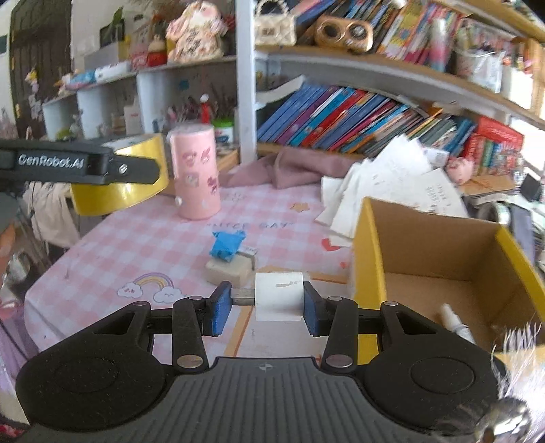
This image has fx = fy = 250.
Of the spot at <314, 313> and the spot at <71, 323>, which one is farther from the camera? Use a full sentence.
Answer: Of the spot at <71, 323> and the spot at <314, 313>, the more distant from the viewpoint is the spot at <71, 323>.
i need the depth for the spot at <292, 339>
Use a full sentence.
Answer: Seen from the camera, the spot at <292, 339> lies at a depth of 10.6 in.
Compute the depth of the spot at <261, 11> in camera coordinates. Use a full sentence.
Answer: In this image, the depth of the spot at <261, 11> is roughly 19.1 in.
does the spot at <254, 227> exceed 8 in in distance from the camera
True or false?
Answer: true
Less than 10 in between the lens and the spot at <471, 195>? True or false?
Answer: false
